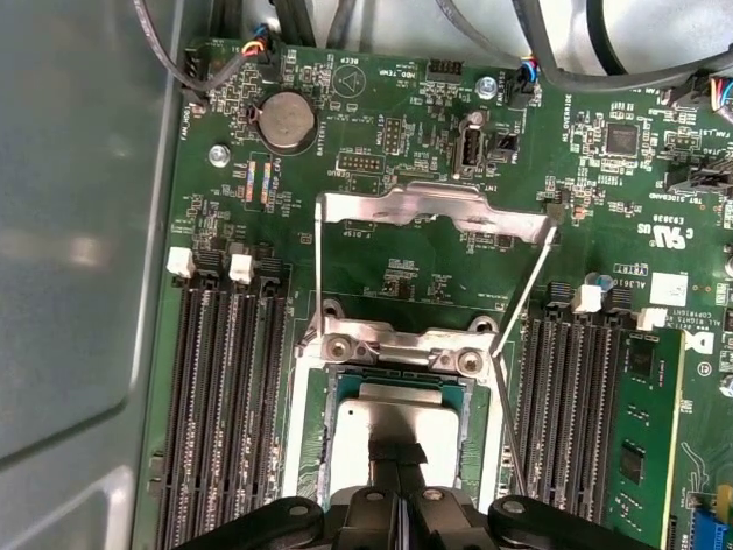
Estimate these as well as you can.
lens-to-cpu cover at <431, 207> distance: 4.5 in.
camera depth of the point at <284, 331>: 6.5 in.
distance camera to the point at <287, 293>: 6.5 in.
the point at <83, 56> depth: 4.6 in.
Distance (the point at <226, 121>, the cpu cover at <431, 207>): 3.8 in.
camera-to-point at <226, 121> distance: 6.7 in.
